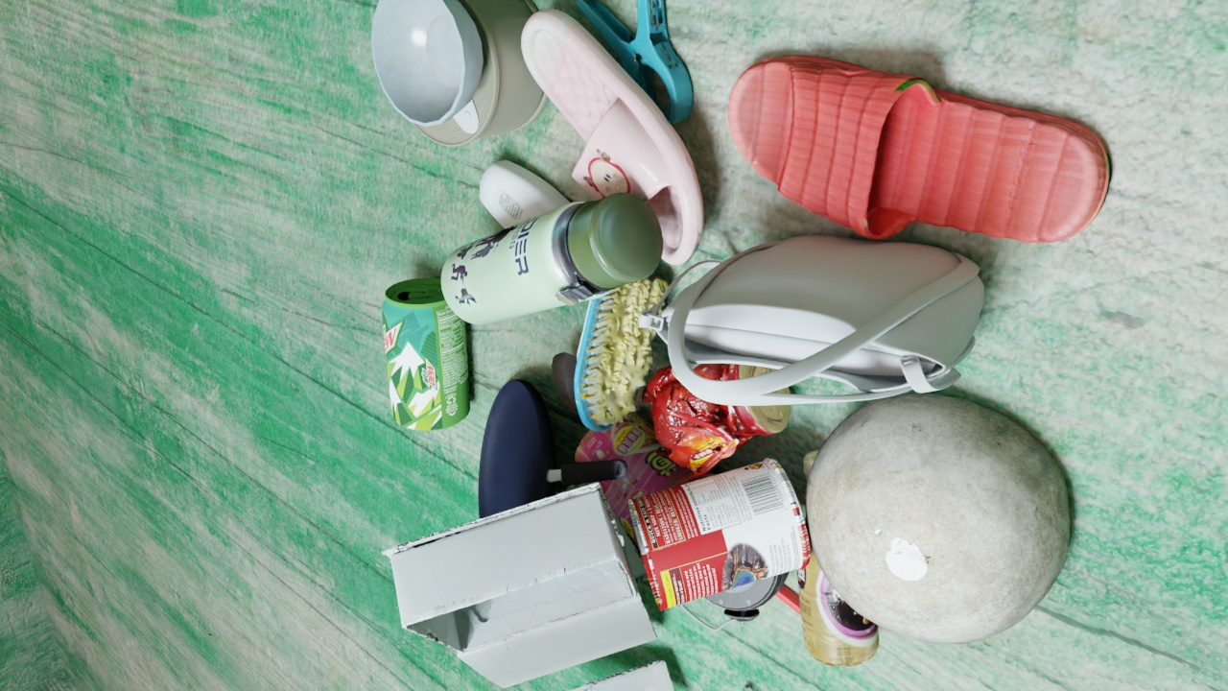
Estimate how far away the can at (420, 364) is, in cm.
91.6
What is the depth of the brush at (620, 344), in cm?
72.7
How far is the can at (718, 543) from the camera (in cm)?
67.1
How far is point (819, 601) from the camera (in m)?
0.66
